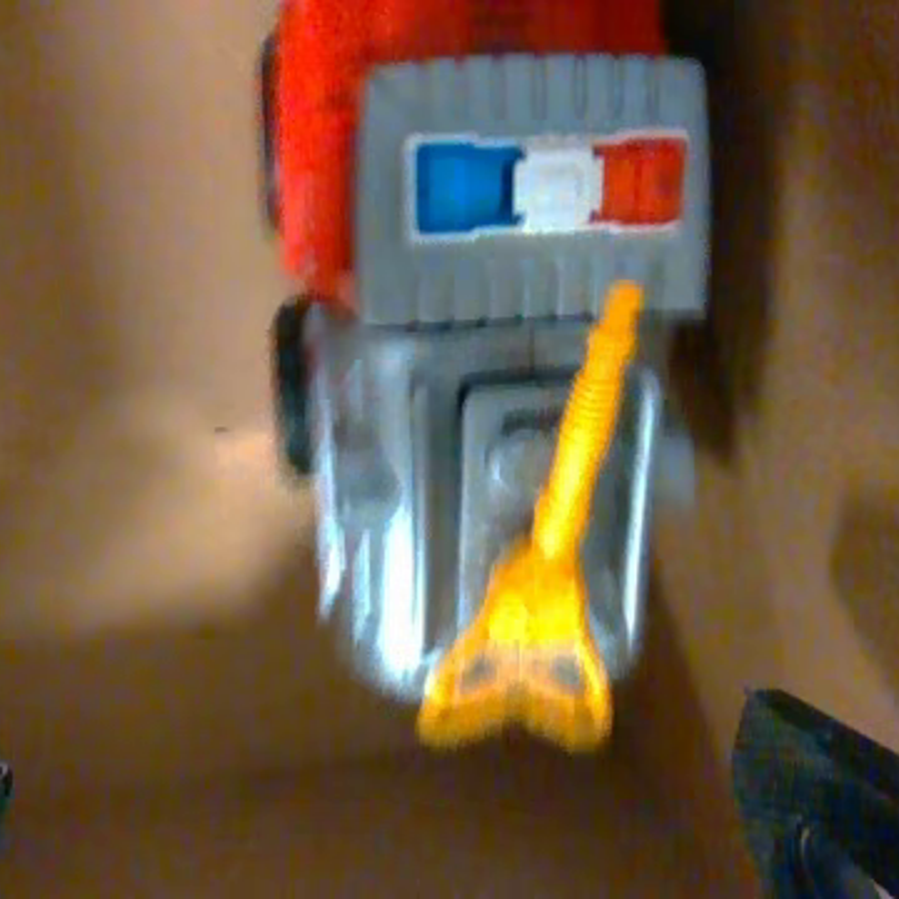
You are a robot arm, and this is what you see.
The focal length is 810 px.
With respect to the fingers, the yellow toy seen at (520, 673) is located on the right.
